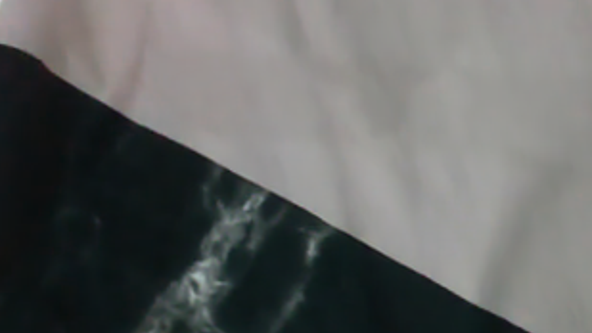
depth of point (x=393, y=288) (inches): 15.2
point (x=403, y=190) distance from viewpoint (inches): 15.2
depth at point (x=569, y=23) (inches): 14.6
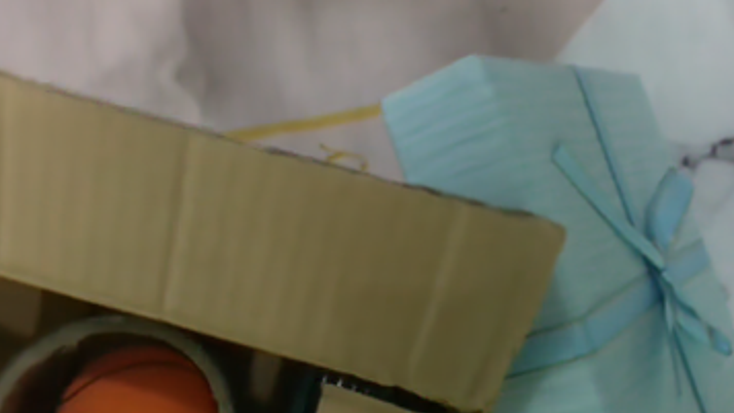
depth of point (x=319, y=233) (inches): 8.5
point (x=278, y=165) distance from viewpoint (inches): 8.3
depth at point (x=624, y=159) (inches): 12.2
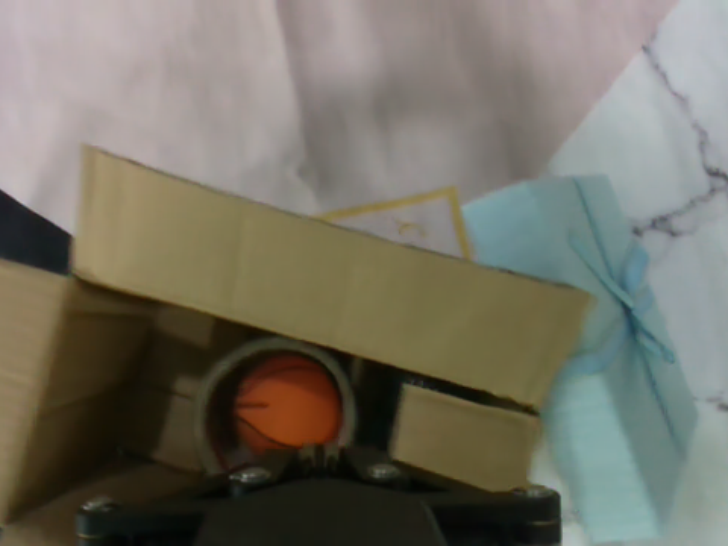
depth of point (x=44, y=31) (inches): 16.7
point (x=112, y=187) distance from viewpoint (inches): 10.4
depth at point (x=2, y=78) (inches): 16.6
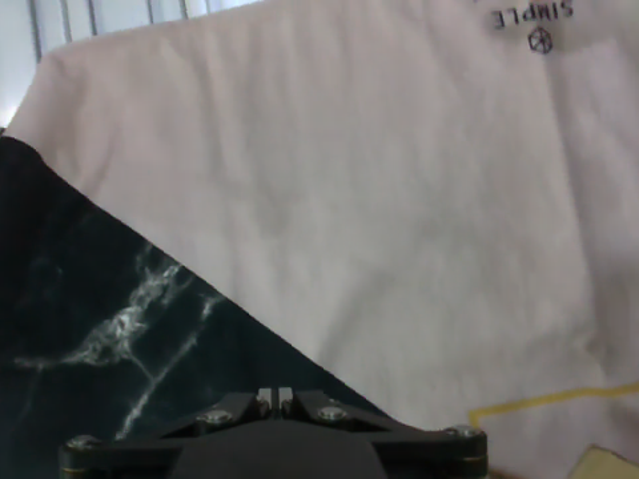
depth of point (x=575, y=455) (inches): 15.4
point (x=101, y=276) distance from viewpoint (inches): 15.1
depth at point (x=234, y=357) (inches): 15.1
